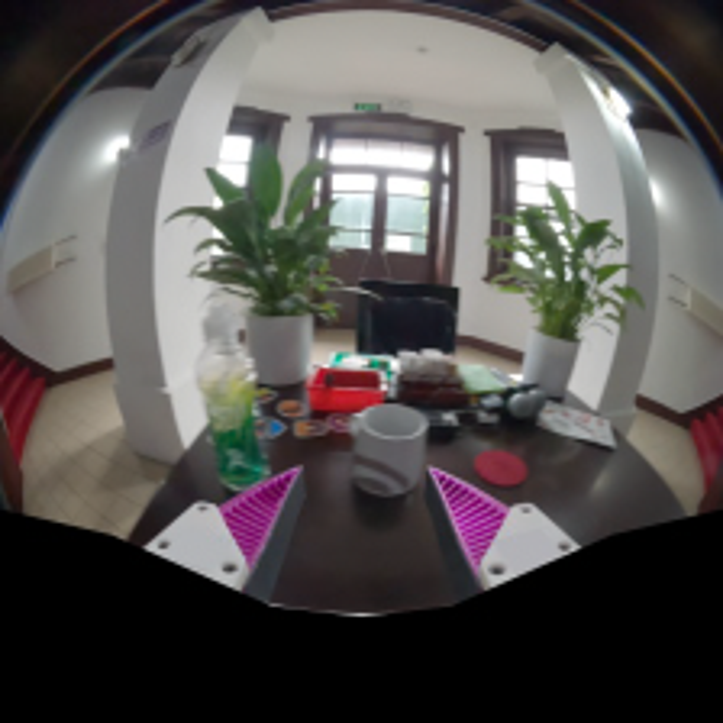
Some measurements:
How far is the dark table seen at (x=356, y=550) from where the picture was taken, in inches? 8.9
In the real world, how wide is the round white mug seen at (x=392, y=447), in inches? 3.0
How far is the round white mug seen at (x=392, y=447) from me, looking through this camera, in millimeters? 273
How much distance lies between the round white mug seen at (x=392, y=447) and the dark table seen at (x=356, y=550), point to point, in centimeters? 11.2
